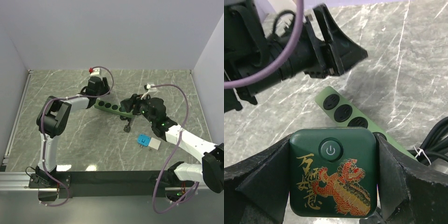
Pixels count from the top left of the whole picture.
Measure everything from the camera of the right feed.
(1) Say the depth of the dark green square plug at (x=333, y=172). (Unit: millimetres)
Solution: About 116 millimetres.
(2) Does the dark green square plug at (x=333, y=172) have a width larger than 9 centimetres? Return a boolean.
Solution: false
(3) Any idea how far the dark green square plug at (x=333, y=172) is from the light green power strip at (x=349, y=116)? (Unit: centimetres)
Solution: It comes to 21.3 centimetres.
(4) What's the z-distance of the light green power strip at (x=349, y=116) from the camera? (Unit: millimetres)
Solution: The light green power strip at (x=349, y=116) sits about 325 millimetres away.
